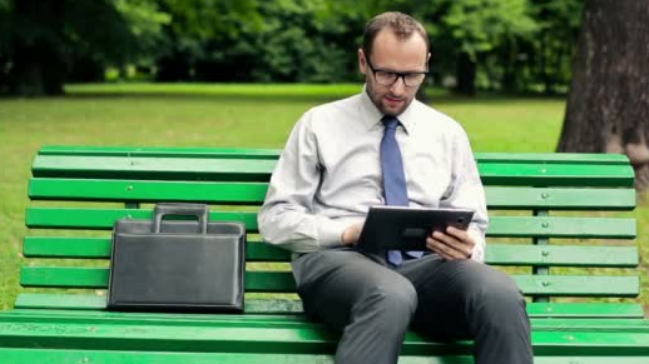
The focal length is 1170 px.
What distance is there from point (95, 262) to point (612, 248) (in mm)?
3855

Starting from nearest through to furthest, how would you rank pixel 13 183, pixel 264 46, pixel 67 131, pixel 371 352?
pixel 371 352 < pixel 13 183 < pixel 67 131 < pixel 264 46

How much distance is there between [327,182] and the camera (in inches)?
160

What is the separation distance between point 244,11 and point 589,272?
88.7 feet

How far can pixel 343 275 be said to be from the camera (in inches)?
145

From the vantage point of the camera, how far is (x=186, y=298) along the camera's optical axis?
3.96 metres

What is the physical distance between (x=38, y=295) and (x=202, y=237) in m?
0.67

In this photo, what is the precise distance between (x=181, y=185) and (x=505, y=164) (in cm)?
124

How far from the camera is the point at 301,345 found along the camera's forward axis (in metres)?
3.54

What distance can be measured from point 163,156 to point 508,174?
1300mm

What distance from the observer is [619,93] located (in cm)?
948

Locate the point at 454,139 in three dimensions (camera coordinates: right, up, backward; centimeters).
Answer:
(46, 15, -413)

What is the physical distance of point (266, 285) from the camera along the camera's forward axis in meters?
4.23

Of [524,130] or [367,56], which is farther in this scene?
[524,130]

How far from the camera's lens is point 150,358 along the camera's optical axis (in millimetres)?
3467

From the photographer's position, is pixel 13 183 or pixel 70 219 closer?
pixel 70 219

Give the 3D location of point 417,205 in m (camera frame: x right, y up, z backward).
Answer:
(0.32, -0.08, -4.07)

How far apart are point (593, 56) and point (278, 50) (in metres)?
46.1

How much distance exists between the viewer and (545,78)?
4335 cm

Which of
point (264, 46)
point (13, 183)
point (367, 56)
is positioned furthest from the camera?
point (264, 46)

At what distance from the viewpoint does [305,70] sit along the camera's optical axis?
5508 centimetres

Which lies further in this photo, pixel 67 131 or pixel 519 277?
pixel 67 131

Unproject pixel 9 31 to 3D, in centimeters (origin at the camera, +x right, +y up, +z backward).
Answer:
(-796, 380, -2965)
